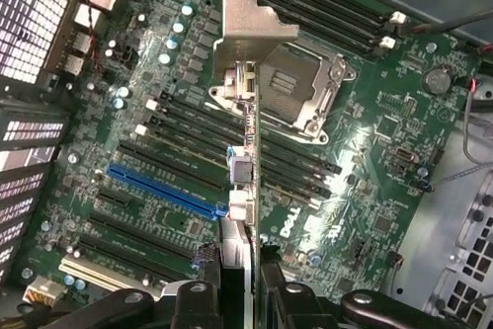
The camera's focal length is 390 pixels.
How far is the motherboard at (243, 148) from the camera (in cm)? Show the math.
True size ≈ 29.3 cm
Edges: (70, 86), (414, 210)
Size in pixels = sqrt((414 - 70)^2 + (210 - 86)^2) = 366 px
Distance from the camera = focal length * true size / size in pixels = 390 * 29.3 / 366 = 31.2 cm
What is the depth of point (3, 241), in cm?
27.4
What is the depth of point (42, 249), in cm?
31.1
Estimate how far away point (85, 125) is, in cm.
30.7
